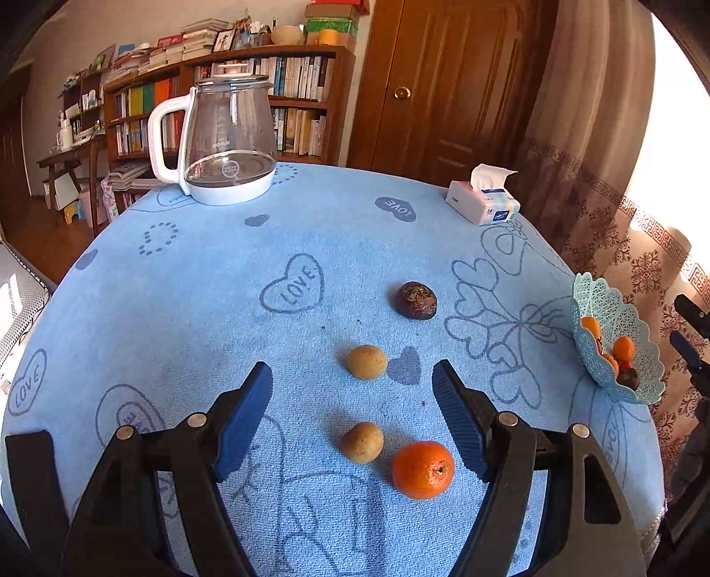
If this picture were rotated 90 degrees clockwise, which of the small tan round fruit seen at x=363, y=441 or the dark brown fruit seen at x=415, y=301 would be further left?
The small tan round fruit.

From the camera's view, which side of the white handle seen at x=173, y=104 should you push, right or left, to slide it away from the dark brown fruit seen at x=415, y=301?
Right.

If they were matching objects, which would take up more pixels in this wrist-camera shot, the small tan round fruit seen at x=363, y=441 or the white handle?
The small tan round fruit.

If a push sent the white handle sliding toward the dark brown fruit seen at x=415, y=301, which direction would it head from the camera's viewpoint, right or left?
Right.

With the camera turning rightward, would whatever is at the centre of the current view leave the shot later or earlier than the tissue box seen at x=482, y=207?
Earlier.

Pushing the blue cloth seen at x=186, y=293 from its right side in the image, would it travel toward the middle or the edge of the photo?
The edge.

